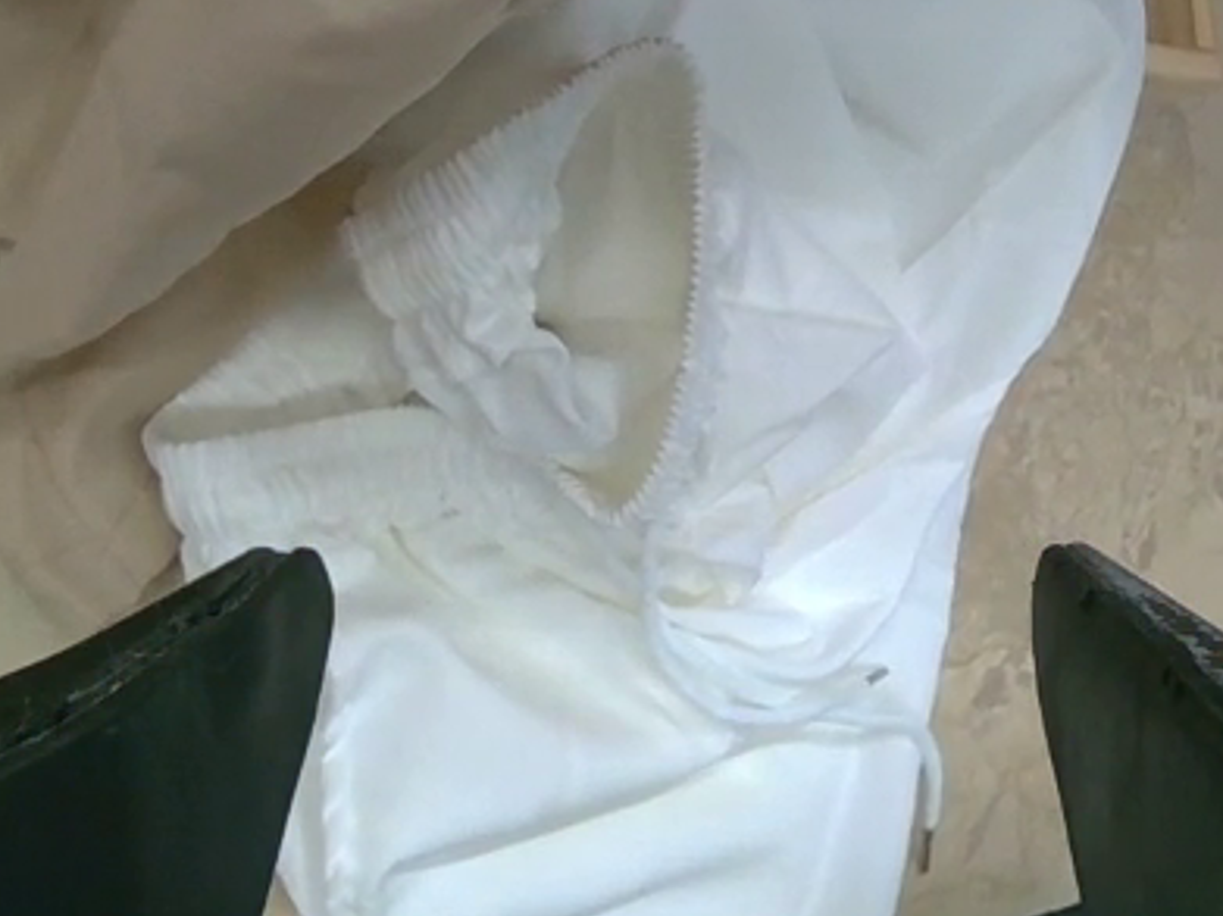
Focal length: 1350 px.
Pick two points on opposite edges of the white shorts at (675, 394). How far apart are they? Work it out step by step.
True span ≈ 25.0 cm
Endpoints: (287, 287), (969, 476)
Span in pixels = √((969 − 287)² + (476 − 287)²) = 708 px
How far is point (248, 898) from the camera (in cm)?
12.4
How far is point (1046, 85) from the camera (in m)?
0.527
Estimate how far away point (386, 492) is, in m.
0.400
